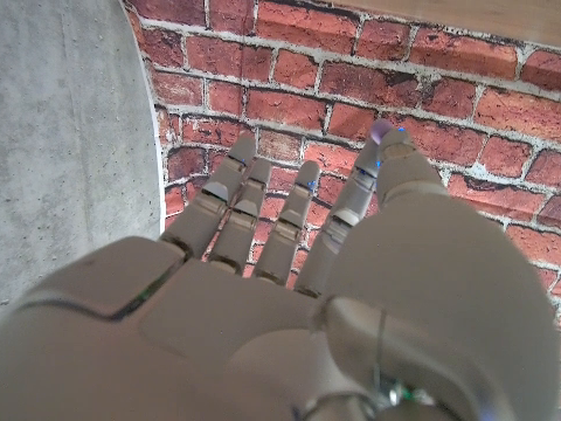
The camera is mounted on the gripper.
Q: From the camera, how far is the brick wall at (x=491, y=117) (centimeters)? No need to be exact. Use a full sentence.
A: From the lens, the brick wall at (x=491, y=117) is about 46 cm away.
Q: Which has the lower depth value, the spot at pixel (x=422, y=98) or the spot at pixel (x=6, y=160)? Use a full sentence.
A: Comparing how far the spot at pixel (x=422, y=98) and the spot at pixel (x=6, y=160) are from the camera, the nearer is the spot at pixel (x=6, y=160).
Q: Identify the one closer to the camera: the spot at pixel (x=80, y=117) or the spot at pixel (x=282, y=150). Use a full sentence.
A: Between the spot at pixel (x=80, y=117) and the spot at pixel (x=282, y=150), the one closer to the camera is the spot at pixel (x=80, y=117).
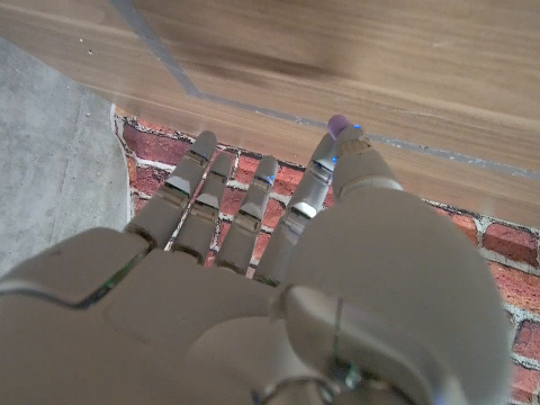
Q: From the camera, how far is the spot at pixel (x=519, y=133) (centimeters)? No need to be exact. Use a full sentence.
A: From the lens, the spot at pixel (x=519, y=133) is about 18 cm away.
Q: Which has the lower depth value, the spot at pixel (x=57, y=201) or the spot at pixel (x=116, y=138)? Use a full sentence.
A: Comparing how far the spot at pixel (x=57, y=201) and the spot at pixel (x=116, y=138) are from the camera, the nearer is the spot at pixel (x=57, y=201).
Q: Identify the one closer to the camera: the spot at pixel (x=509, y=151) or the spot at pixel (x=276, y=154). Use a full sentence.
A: Between the spot at pixel (x=509, y=151) and the spot at pixel (x=276, y=154), the one closer to the camera is the spot at pixel (x=509, y=151).
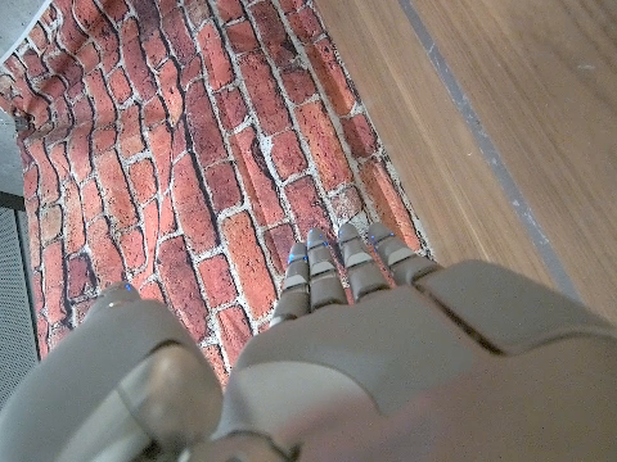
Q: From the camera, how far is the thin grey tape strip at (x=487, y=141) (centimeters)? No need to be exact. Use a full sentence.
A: From the lens, the thin grey tape strip at (x=487, y=141) is about 27 cm away.
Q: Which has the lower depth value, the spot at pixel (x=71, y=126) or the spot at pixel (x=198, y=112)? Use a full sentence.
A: Comparing how far the spot at pixel (x=71, y=126) and the spot at pixel (x=198, y=112) are from the camera, the nearer is the spot at pixel (x=198, y=112).
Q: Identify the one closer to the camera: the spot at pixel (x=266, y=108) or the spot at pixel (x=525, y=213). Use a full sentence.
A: Between the spot at pixel (x=266, y=108) and the spot at pixel (x=525, y=213), the one closer to the camera is the spot at pixel (x=525, y=213).
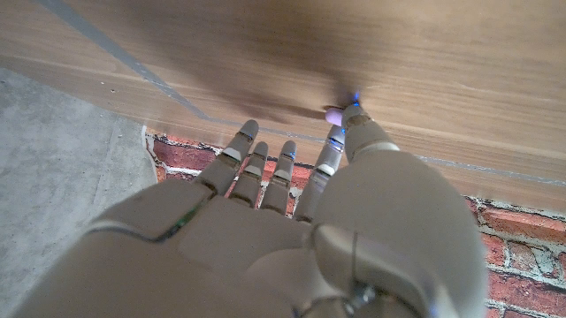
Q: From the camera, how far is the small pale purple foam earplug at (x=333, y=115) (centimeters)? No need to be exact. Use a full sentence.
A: From the lens, the small pale purple foam earplug at (x=333, y=115) is about 14 cm away.
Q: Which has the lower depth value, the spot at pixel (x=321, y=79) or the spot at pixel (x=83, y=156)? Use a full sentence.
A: Comparing how far the spot at pixel (x=321, y=79) and the spot at pixel (x=83, y=156) are from the camera, the nearer is the spot at pixel (x=321, y=79).
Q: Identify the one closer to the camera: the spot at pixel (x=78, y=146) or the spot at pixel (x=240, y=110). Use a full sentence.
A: Between the spot at pixel (x=78, y=146) and the spot at pixel (x=240, y=110), the one closer to the camera is the spot at pixel (x=240, y=110).
